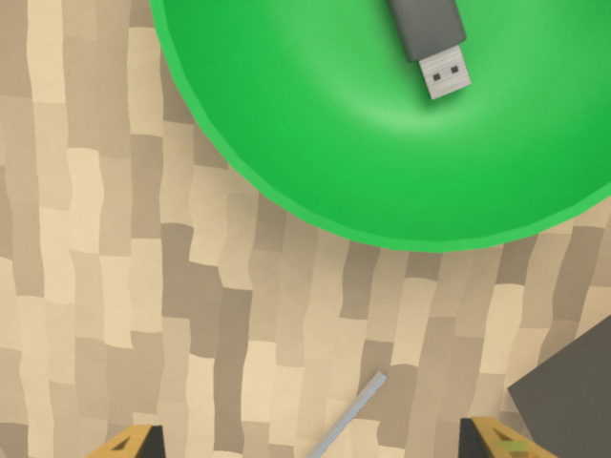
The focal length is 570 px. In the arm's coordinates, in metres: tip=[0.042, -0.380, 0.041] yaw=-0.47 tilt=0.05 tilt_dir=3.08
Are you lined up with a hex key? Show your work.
Hex key: at (348, 414)
Spot straight below the gripper: (317, 312)
Gap right in the picture ≈ 0.011 m
Gap up in the picture ≈ -0.038 m
Picture right, in the arm's axes = (cos(yaw), sin(yaw)) = (cos(-0.47), sin(-0.47)) = (0.892, -0.453)
Picture up, in the arm's axes = (-sin(yaw), cos(yaw)) = (0.453, 0.892)
Move = gap right × picture right + gap up × picture up = 0.011 × (0.892, -0.453) + (-0.038) × (0.453, 0.892) = (-0.007, -0.039) m
Goal = tip + move = (0.042, -0.380) + (-0.007, -0.039) = (0.035, -0.419) m
Length of the move = √((-0.007)² + (-0.039)²) = 0.040 m
Lined up (within 0.02 m)? 0.040 ≥ 0.02, so no
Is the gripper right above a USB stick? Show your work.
USB stick: at (432, 42)
Spot straight below the gripper: (317, 312)
Gap right in the picture ≈ 0.033 m
Gap up in the picture ≈ 0.089 m
Picture right, in the arm's axes = (cos(yaw), sin(yaw)) = (cos(-0.47), sin(-0.47)) = (0.892, -0.453)
Picture up, in the arm's axes = (-sin(yaw), cos(yaw)) = (0.453, 0.892)
Move = gap right × picture right + gap up × picture up = 0.033 × (0.892, -0.453) + 0.089 × (0.453, 0.892) = (0.070, 0.064) m
Goal = tip + move = (0.042, -0.380) + (0.070, 0.064) = (0.112, -0.316) m
Length of the move = √(0.070² + 0.064²) = 0.095 m
Lined up (within 0.02 m)? 0.095 ≥ 0.02, so no
